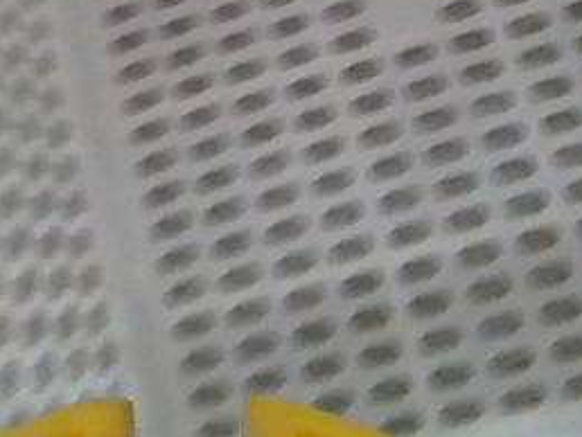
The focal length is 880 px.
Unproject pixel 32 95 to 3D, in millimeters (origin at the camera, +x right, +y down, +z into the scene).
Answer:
(-70, -33, 233)

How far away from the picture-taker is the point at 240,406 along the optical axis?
24.8cm

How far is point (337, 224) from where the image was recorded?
249mm

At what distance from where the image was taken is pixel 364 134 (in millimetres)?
250

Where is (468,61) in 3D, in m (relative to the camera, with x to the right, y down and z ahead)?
(0.049, -0.044, 0.248)

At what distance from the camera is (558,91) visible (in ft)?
0.809

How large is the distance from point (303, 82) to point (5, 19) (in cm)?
8.6

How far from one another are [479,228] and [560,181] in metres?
0.025

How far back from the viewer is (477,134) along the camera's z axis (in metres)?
0.247

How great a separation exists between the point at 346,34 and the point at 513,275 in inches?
3.16

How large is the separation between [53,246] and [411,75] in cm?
10.9

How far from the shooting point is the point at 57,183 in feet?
0.769

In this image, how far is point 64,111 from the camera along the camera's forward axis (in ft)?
0.813

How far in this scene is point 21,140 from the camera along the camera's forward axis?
22.3 centimetres

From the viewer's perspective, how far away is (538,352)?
24.1 centimetres

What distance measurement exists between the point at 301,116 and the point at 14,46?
82 mm

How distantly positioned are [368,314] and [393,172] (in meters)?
0.039

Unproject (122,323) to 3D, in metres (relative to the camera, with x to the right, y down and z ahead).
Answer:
(-0.047, 0.029, 0.249)
